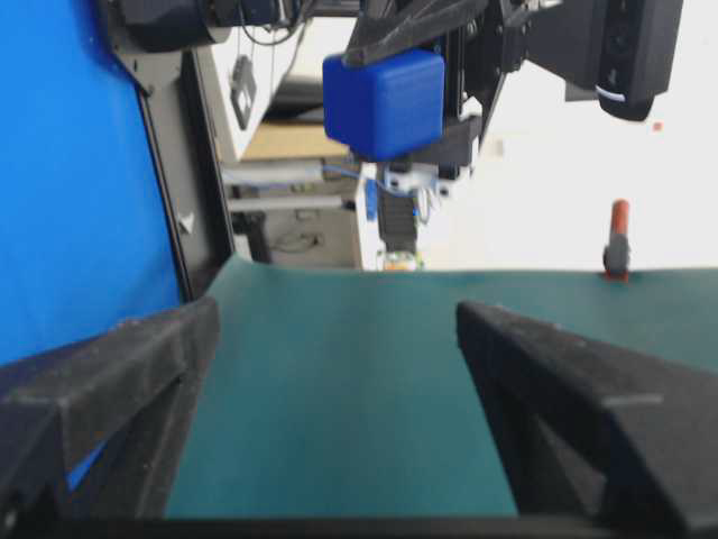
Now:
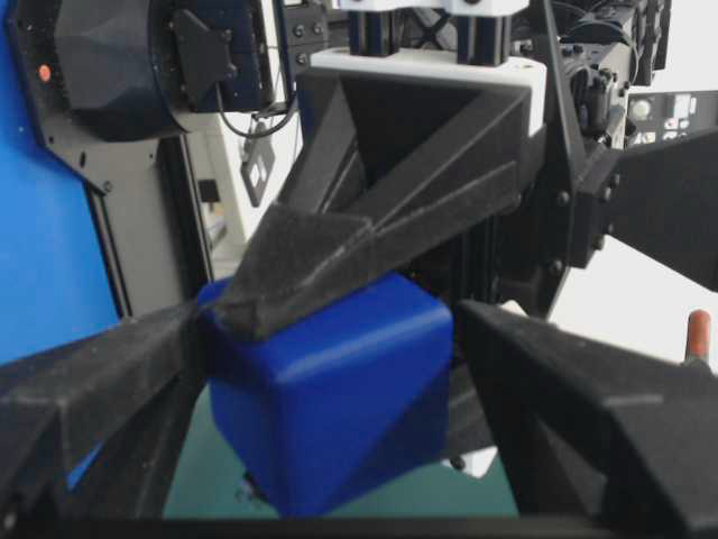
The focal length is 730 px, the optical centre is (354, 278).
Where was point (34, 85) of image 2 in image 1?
[103, 2]
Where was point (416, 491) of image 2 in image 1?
[401, 328]
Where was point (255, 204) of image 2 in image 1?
[242, 128]
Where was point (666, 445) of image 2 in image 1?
on the gripper
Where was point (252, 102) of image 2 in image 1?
[267, 17]
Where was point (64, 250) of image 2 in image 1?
[123, 139]
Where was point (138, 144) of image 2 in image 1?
[169, 58]
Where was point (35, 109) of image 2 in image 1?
[104, 22]
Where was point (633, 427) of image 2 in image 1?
on the gripper
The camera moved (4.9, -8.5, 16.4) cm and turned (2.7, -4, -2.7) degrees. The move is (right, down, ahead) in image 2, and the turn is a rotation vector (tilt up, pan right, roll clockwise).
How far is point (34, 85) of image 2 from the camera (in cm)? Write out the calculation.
Match in image 1: (103, 2)
Lens distortion: small
Without the rotation = (103, 2) rotated by (-2.7, 4, 2.7) degrees = (174, 36)
Parallax in x = 174 − 34 = 140 px
Pixels from centre = 174 − 354 = -180 px
Depth = (focal length × move right − pixels from centre × move ahead) / parallax = (730 × 4.9 − (-180) × 16.4) / 140 = (3577 − (-2952)) / 140 = 6529 / 140 = 46.6 cm
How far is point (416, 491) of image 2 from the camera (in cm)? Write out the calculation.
Match in image 1: (401, 328)
Lens distortion: small
Without the rotation = (401, 328) rotated by (-2.7, 4, 2.7) degrees = (450, 367)
Parallax in y = 367 − 491 = -124 px
Pixels from centre = 367 − 278 = 89 px
Depth = (focal length × move down − pixels from centre × move ahead) / parallax = (730 × (-8.5) − 89 × 16.4) / (-124) = (-6205 − 1459.6) / (-124) = -7664.6 / (-124) = 61.8 cm
